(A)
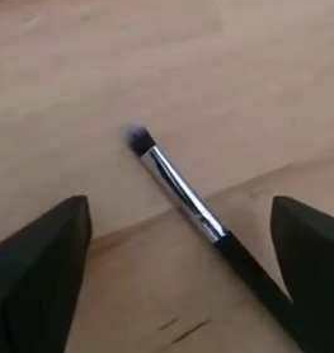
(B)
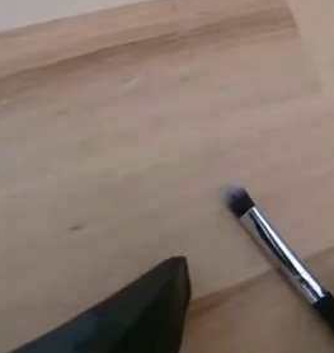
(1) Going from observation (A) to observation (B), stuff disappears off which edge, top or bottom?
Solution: bottom
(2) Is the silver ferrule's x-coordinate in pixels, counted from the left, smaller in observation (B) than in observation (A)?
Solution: no
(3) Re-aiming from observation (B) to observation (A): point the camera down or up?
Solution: down
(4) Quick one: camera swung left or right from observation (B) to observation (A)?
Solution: right
